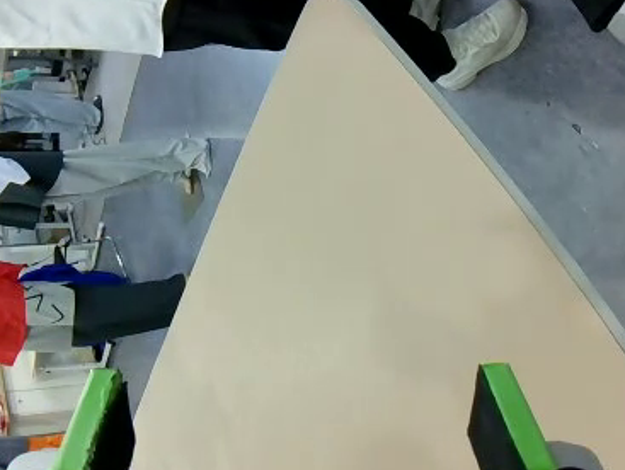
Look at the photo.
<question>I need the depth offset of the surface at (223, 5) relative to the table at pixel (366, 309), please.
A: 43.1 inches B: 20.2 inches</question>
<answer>B</answer>
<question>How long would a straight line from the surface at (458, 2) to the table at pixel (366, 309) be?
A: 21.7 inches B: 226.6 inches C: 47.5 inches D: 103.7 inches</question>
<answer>C</answer>
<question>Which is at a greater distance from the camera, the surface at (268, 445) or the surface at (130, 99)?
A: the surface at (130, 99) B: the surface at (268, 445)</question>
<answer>A</answer>
